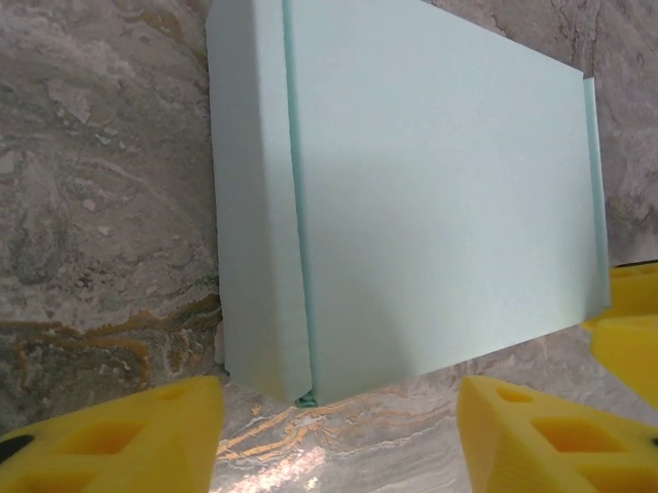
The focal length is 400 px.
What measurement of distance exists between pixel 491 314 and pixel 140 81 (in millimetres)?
120

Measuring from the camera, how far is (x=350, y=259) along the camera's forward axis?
0.305ft

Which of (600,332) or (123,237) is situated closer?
(123,237)

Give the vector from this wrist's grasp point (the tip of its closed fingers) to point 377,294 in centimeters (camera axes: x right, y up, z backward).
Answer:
(0.9, 2.4, -0.4)

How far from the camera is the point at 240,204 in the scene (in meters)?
0.098

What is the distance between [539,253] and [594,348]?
47 millimetres

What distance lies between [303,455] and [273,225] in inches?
3.38

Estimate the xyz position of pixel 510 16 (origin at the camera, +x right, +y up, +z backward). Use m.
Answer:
(0.094, 0.123, -0.213)

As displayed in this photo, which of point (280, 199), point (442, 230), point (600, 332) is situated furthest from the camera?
point (600, 332)

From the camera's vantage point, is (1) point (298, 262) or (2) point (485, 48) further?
(2) point (485, 48)

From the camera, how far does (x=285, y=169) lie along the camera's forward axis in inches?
3.34

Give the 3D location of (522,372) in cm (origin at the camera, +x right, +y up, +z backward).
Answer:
(9.5, -6.3, -20.2)

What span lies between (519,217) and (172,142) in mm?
111

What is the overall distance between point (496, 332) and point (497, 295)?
0.44 inches

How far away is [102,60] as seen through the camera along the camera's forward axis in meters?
0.103

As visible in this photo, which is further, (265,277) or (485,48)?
(485,48)

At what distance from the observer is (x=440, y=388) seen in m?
0.167

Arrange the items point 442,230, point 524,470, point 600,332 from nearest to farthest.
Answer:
point 524,470 < point 442,230 < point 600,332

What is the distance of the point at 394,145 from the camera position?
10.3 centimetres

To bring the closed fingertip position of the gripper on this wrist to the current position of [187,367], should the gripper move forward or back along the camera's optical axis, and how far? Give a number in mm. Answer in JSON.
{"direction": "forward", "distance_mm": 18}

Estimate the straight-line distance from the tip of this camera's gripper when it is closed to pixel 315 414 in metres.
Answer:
0.046

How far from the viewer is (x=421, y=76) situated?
0.361 feet

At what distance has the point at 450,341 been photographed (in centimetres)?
11.1

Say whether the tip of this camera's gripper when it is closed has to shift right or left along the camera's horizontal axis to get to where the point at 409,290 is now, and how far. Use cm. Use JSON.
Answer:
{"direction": "right", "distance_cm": 1.8}

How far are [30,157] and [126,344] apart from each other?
50 mm

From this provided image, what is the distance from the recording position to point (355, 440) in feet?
0.464

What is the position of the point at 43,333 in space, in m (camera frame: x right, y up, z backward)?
(-0.068, -0.020, -0.093)
